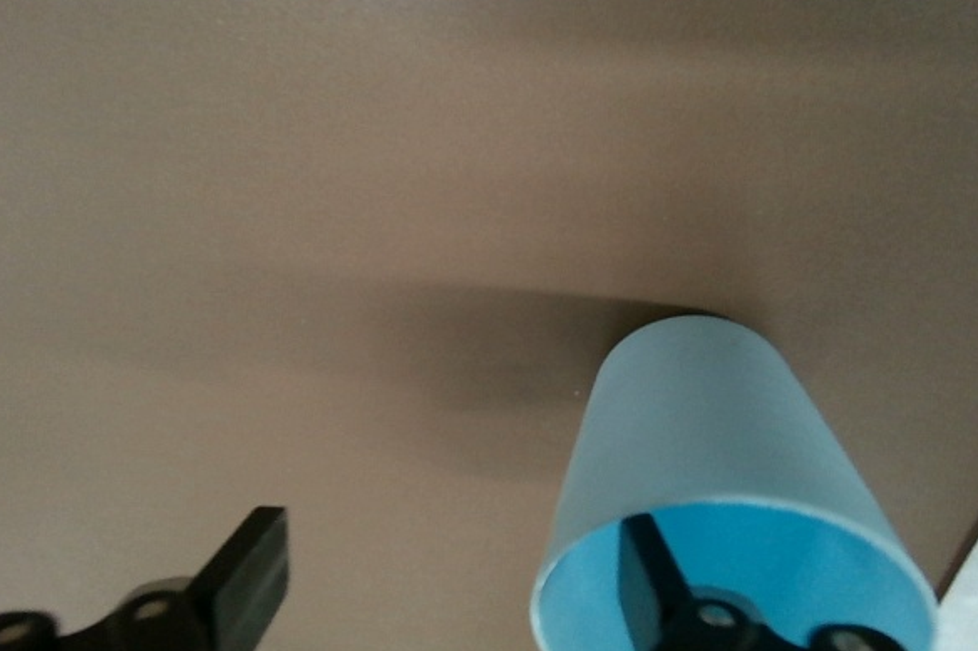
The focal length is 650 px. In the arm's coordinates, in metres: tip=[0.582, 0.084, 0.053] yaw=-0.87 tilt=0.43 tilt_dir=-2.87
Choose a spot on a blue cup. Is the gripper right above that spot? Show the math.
Blue cup: pixel (707, 412)
Where the gripper would land: (494, 411)
Error right in the image ~ 0.056 m
Error up in the image ~ 0.047 m
Image right, in the arm's axes = (cos(yaw), sin(yaw)) = (cos(-0.87), sin(-0.87)) = (0.645, -0.764)
Image up, in the arm's axes = (-sin(yaw), cos(yaw)) = (0.764, 0.645)
Move = error right * image right + error up * image up = 0.056 * (0.645, -0.764) + 0.047 * (0.764, 0.645) = (0.072, -0.012) m
Target = tip + move = (0.582, 0.084) + (0.072, -0.012) = (0.654, 0.072) m
Distance to move = sqrt(0.072**2 + (-0.012)**2) = 0.073 m
Lined up (within 0.02 m)? 0.073 >= 0.02, so no
